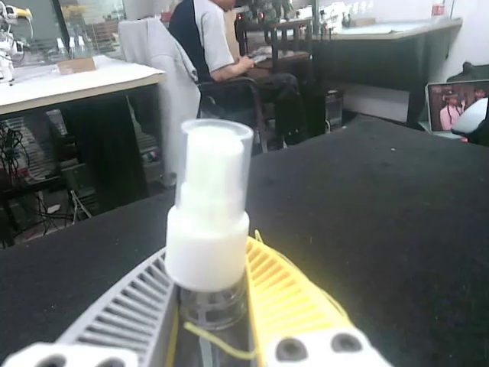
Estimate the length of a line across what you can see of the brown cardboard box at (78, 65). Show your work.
Real size ≈ 9.8 cm
Opposite edges: (59, 68), (94, 63)
Size in pixels = √((94 - 59)² + (68 - 63)²) = 35 px
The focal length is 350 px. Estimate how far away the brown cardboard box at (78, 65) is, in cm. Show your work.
Distance = focal length · real size / size in pixels = 350 · 9.8 / 35 = 98.0 cm
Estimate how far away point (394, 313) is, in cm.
22.2
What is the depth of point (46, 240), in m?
0.315
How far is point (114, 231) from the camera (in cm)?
32.0
